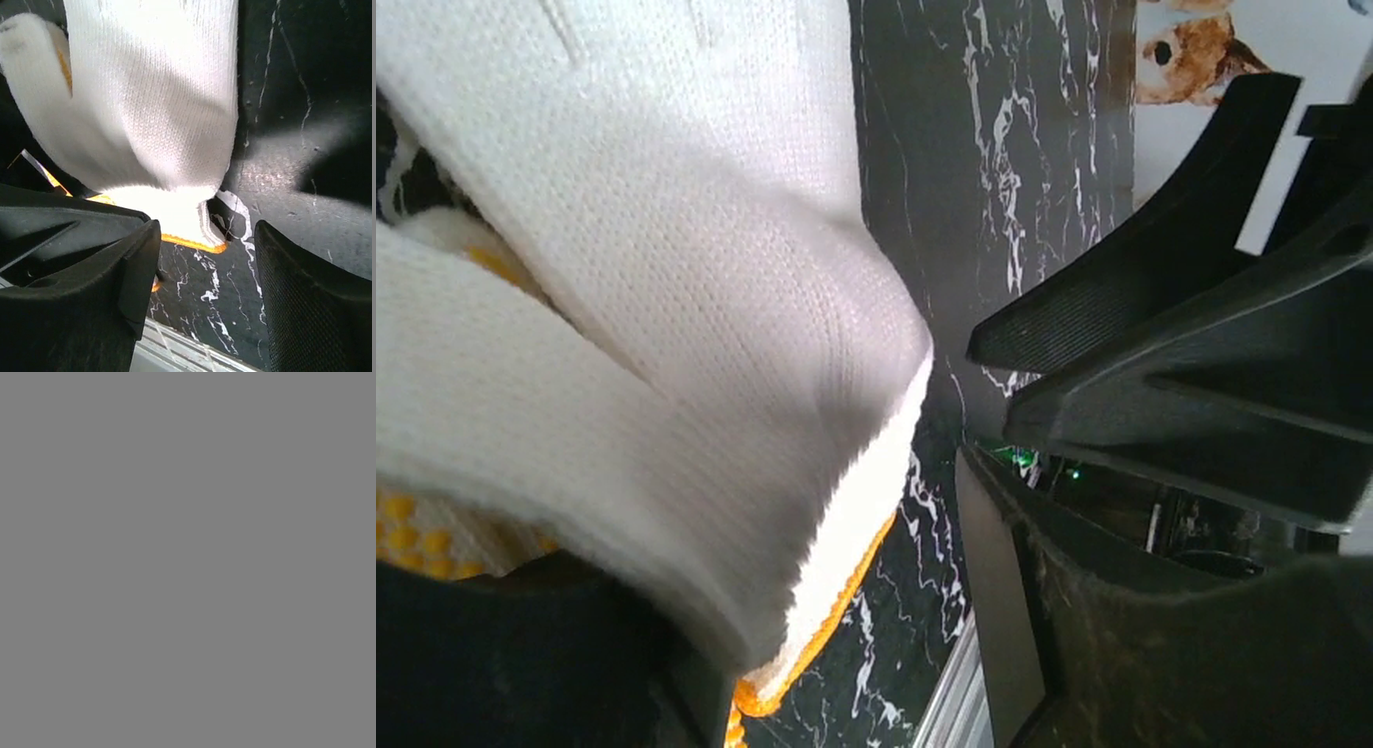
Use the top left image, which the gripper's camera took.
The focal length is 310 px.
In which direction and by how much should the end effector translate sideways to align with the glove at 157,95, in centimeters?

left by 2.5 cm

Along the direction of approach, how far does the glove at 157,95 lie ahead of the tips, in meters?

0.051 m

